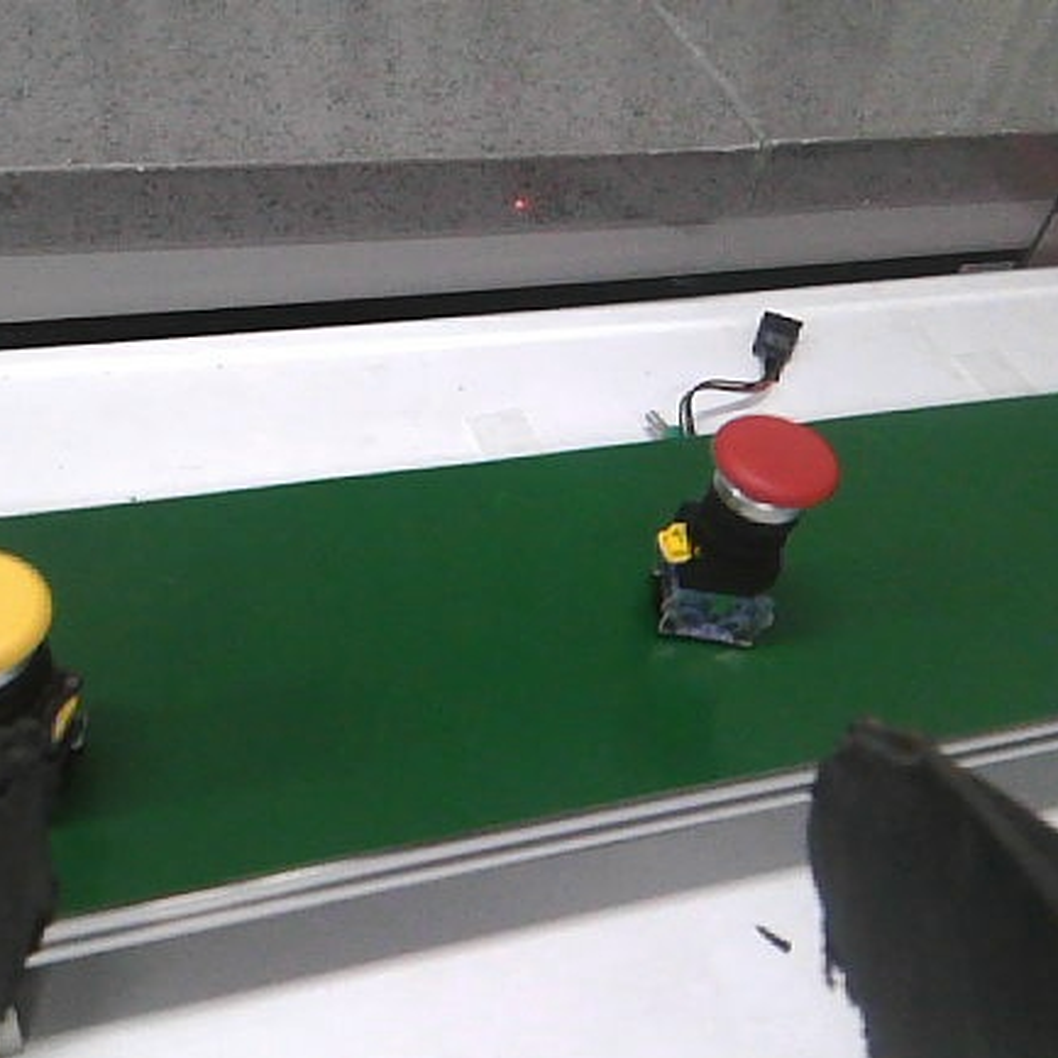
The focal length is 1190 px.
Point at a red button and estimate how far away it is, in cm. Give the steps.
Location: (770, 458)
Endpoints: (717, 461), (836, 461)
Span in pixels = 836 − 717 = 119 px
True span ≈ 3.6 cm
Distance from the camera = focal length × true span ÷ span in pixels = 1190 × 3.6 ÷ 119 = 36.0 cm
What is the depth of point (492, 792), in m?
0.351
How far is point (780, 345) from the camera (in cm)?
62.3
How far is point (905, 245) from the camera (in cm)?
68.7
